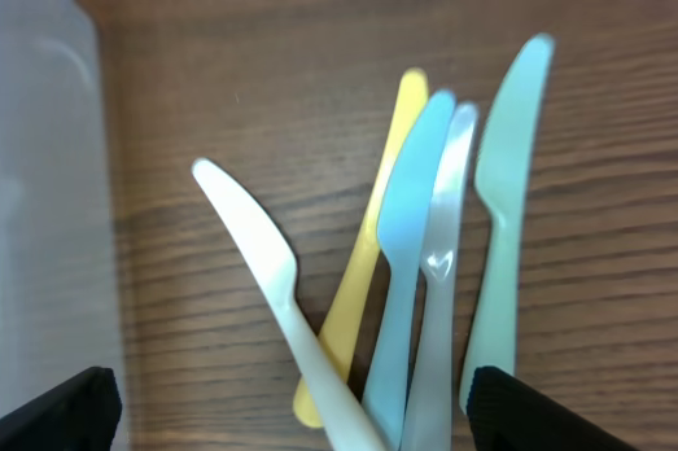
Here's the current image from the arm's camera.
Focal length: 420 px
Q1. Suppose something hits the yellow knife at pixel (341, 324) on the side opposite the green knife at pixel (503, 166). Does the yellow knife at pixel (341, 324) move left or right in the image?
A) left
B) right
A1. B

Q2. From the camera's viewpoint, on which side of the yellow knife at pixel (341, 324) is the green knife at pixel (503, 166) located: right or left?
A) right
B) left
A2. A

